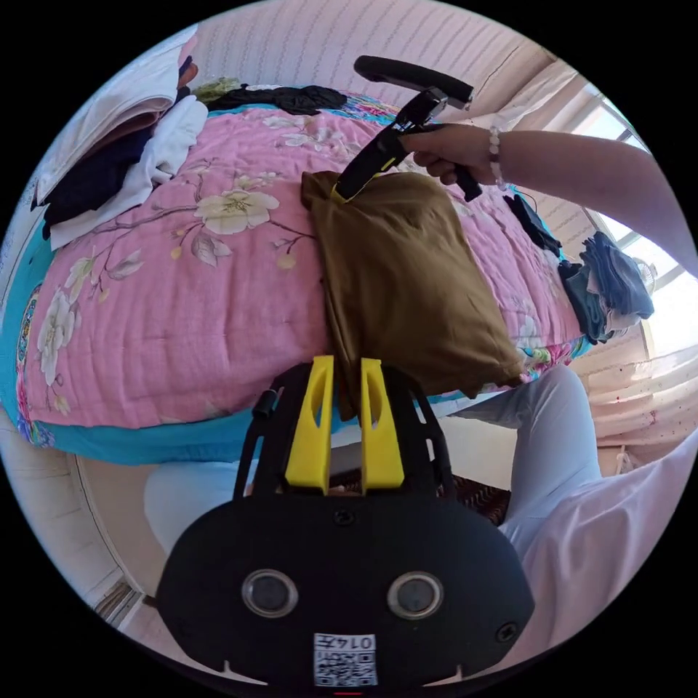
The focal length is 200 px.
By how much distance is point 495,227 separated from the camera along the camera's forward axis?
35.6 centimetres

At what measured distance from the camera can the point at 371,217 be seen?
0.20 metres

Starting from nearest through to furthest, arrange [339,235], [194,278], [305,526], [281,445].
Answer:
[305,526], [281,445], [194,278], [339,235]

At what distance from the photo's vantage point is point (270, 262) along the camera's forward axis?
0.18m

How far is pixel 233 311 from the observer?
16.4 centimetres

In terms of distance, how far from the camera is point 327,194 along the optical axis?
215 millimetres

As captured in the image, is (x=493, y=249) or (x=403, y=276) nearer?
(x=403, y=276)

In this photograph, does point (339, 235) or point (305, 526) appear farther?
point (339, 235)

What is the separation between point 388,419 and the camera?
0.265 ft

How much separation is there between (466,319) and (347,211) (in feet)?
0.58

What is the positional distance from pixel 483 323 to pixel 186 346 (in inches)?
11.16

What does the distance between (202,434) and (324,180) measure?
0.34 m

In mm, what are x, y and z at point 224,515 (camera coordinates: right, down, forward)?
(-37, 46, 42)

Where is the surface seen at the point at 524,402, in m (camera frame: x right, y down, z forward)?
(0.439, 0.116, 0.399)

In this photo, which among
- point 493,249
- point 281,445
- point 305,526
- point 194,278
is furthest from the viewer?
point 493,249

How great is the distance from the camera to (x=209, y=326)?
154mm

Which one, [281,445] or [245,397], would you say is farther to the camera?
[245,397]

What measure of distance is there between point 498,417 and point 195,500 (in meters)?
0.69

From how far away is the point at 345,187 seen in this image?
194 mm

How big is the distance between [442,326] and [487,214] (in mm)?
477

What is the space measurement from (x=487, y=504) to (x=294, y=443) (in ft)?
1.38

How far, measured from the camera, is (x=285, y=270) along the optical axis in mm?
183

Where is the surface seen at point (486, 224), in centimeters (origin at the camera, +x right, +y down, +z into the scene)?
(30.6, -29.7, 34.2)
